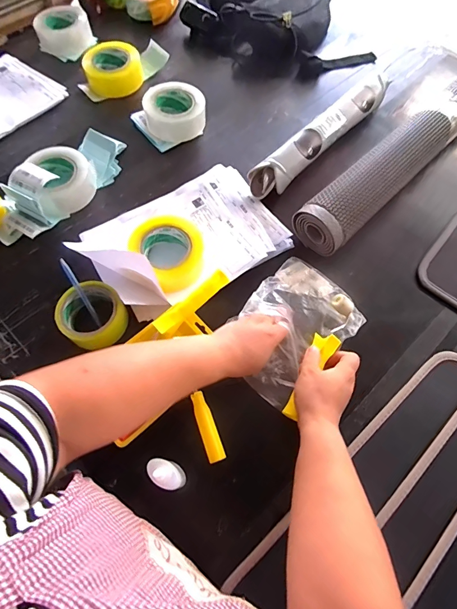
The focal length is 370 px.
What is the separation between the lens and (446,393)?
0.554 metres

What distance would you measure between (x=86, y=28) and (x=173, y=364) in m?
0.809

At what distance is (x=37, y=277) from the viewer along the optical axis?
58.8 centimetres

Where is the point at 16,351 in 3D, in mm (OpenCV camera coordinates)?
(-317, 71, 545)

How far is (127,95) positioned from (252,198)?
1.233 ft

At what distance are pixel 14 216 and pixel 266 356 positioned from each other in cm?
48.0

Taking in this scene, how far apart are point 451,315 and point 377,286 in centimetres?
12.5

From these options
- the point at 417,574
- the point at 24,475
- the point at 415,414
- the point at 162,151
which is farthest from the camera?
the point at 162,151

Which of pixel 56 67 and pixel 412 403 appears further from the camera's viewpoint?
pixel 56 67

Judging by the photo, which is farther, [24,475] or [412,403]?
[412,403]

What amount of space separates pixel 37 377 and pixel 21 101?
2.130ft

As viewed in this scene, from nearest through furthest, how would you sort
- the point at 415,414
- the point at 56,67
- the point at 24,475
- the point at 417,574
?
1. the point at 24,475
2. the point at 417,574
3. the point at 415,414
4. the point at 56,67

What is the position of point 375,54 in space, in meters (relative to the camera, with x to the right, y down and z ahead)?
(0.347, -0.591, 0.862)

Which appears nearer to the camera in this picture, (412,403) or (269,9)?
(412,403)

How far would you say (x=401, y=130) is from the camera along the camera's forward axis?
69.0 cm

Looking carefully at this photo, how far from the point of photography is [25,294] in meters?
0.580

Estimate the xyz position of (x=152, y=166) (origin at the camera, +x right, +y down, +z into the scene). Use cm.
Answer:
(-14.7, -27.0, 71.2)

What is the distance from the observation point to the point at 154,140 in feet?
2.398

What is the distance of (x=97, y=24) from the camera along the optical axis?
0.877 m

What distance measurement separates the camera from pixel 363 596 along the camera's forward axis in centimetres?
31.0

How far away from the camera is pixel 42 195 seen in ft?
1.962

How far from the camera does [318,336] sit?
55.3cm

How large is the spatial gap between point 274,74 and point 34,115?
0.536m
